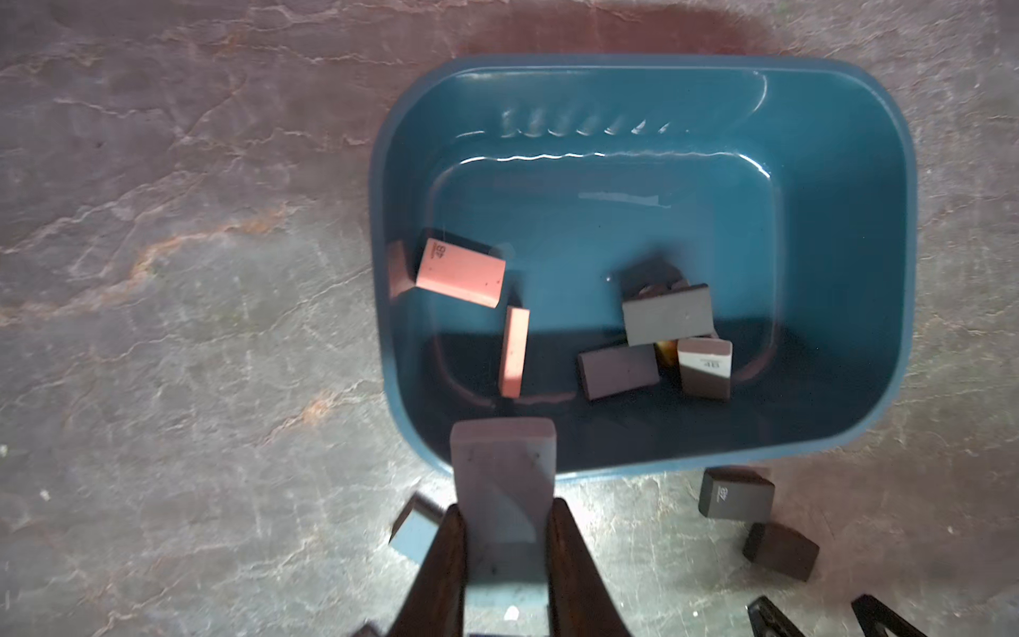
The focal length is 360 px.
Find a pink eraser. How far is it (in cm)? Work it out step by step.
Pixel: (458, 273)
Opposite edges: (421, 261), (502, 284)
Size in the image = sqrt((502 - 421)^2 + (284 - 261)^2) = 84 px
Physical size: about 4.4 cm
Depth = focal length * physical size / size in the image = 360 * 4.4 / 84 = 18.9 cm
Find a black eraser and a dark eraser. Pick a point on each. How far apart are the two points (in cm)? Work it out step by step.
Black eraser: pixel (737, 494), depth: about 22.9 cm
Dark eraser: pixel (617, 370), depth: about 20.9 cm
Difference across the image: about 11.4 cm
Depth difference = 22.9 - 20.9 = 2.0 cm
Straight-line distance = sqrt(difference across the image^2 + depth difference^2) = sqrt(11.4^2 + 2.0^2) = 11.6 cm
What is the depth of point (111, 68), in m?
0.181
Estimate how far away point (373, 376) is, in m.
0.206
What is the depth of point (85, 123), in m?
0.181
